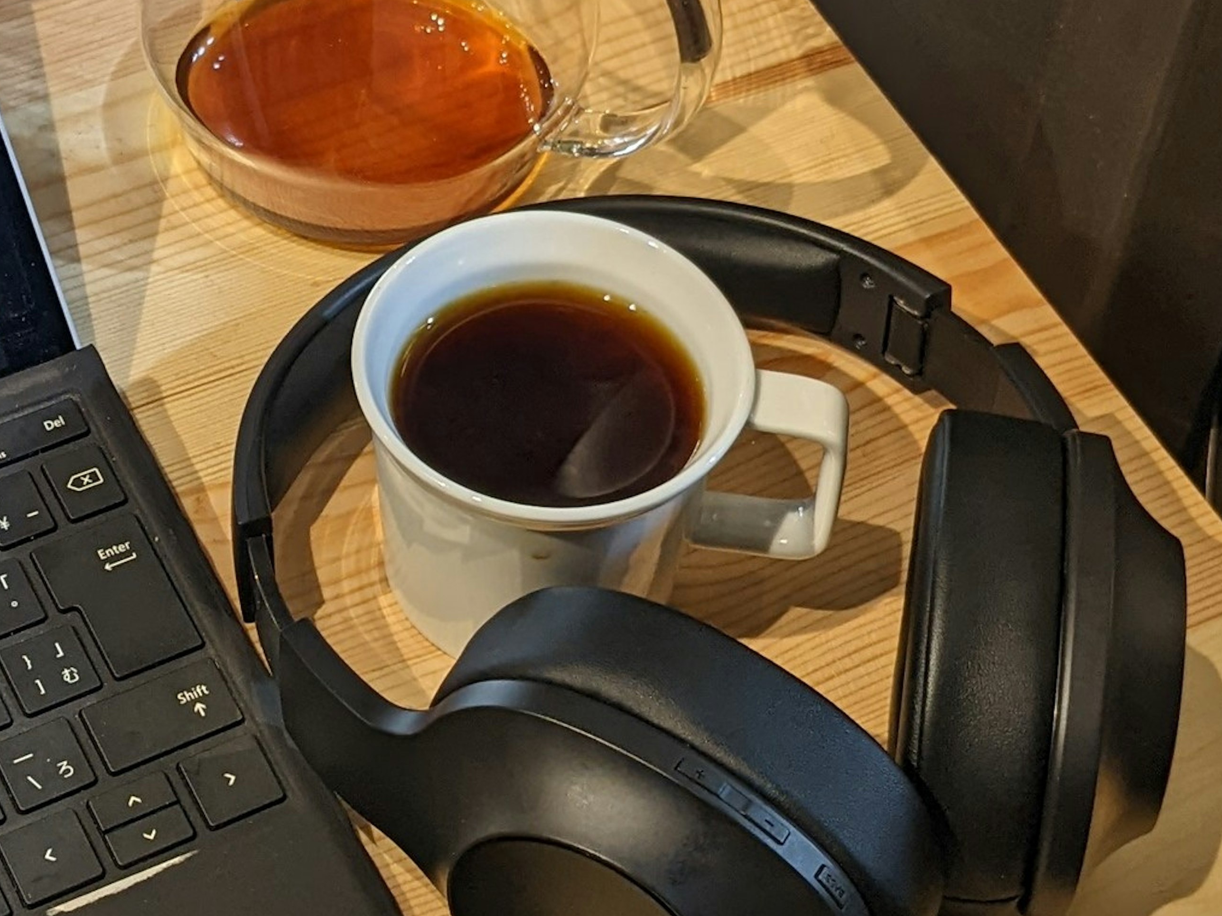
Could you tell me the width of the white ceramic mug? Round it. 7 centimeters
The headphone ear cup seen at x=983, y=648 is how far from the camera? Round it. 54 centimeters
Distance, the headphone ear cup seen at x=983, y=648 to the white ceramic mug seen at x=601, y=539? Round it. 8 centimeters
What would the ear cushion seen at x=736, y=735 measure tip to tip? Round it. 9 centimeters
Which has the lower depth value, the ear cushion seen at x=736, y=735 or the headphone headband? the ear cushion
